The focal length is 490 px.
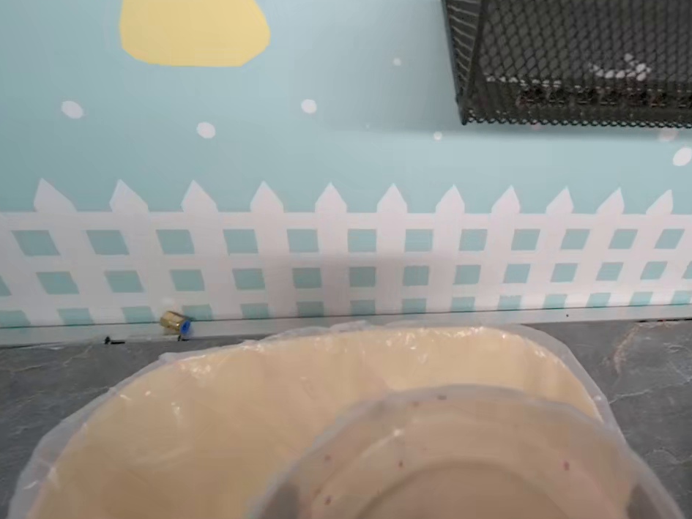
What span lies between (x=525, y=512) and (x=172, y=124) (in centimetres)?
43.3

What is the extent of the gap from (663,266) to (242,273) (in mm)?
497

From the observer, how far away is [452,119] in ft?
1.42

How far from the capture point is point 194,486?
0.786 feet

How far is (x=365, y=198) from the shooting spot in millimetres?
492

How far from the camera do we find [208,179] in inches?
19.11

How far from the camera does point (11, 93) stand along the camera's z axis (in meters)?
0.44

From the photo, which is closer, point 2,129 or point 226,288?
point 2,129

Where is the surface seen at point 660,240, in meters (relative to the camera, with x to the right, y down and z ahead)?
(0.371, -0.021, 0.515)

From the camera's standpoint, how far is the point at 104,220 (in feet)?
1.70

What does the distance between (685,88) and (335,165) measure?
0.31 metres

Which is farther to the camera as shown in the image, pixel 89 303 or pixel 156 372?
pixel 89 303

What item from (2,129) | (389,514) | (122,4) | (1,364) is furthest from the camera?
(1,364)

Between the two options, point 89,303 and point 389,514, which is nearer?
point 389,514

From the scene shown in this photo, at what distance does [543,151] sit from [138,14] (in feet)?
1.15

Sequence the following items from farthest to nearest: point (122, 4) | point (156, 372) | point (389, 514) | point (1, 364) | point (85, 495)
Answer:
point (1, 364)
point (122, 4)
point (156, 372)
point (85, 495)
point (389, 514)

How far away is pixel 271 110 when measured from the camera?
0.44 m

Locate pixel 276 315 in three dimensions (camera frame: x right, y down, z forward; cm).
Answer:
(-7.2, 5.9, 60.3)

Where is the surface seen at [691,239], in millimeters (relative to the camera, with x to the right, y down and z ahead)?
(414, -22, 513)

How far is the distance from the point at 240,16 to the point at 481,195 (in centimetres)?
25.9

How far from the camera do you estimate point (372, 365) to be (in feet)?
0.76

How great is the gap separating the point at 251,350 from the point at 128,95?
0.29 m

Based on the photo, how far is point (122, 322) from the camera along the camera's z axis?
61.1cm
